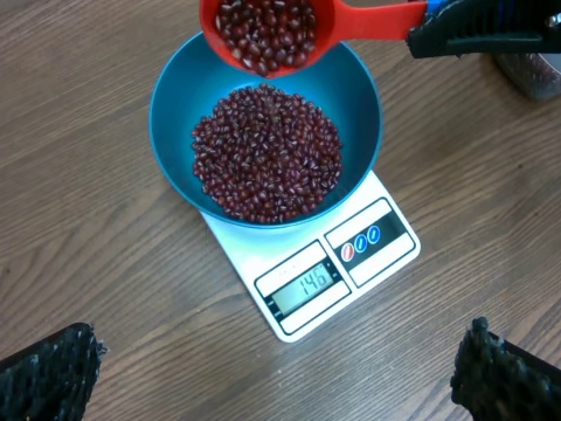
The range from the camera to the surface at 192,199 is 25.9 centimetres.
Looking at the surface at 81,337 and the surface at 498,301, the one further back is the surface at 498,301.
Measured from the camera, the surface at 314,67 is 32.0 centimetres away.
